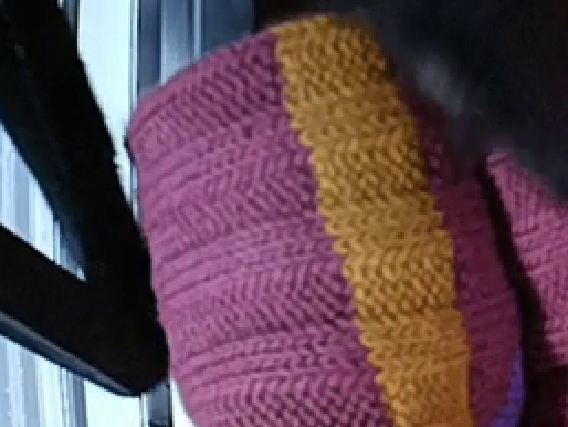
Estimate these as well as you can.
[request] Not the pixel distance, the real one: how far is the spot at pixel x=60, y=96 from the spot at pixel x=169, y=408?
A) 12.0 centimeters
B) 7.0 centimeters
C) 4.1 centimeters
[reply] B
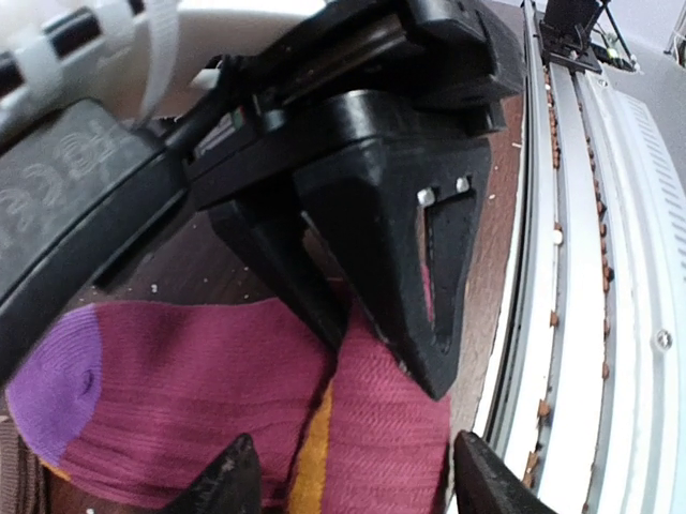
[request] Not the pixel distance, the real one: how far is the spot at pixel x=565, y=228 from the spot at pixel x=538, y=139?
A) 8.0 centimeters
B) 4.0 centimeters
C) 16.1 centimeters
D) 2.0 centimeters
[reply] A
